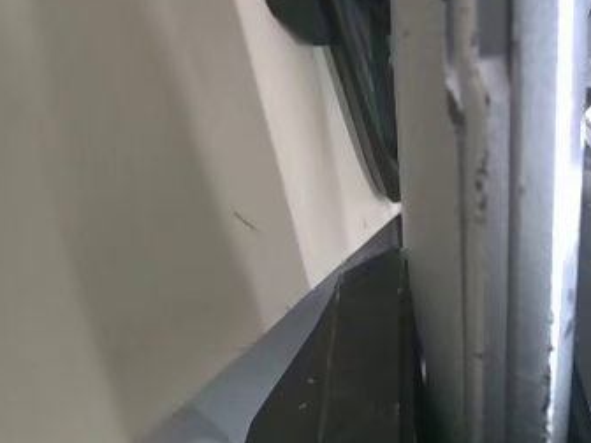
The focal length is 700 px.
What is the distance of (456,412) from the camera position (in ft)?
0.20

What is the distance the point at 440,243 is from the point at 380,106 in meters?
0.30

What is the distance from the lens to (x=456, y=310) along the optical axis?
0.06m

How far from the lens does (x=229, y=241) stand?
21.7 centimetres

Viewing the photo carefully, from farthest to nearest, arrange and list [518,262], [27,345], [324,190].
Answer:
[324,190]
[27,345]
[518,262]

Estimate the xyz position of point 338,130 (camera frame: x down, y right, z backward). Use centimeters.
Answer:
(-4.2, 2.1, -32.3)

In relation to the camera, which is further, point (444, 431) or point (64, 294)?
point (64, 294)

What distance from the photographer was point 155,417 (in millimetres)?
174

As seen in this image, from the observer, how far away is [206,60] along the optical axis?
0.22 m

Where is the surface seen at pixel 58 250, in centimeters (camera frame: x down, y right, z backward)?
(0.6, -4.9, -15.4)

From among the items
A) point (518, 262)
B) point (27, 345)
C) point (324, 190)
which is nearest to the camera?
point (518, 262)

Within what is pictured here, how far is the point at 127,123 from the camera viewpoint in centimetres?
18.1

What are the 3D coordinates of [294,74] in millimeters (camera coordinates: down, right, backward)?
(-59, 0, -282)

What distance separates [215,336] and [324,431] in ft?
0.47

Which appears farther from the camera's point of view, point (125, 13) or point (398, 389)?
point (125, 13)

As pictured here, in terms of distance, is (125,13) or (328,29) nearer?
(125,13)

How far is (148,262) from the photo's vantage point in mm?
180

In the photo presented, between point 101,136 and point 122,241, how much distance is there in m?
0.03

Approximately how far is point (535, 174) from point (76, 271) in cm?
12.5

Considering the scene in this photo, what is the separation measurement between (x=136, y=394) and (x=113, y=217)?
0.04m

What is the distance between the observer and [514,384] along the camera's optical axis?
0.06 m

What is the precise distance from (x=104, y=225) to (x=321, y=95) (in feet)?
0.52

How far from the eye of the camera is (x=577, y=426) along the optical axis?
0.06 m
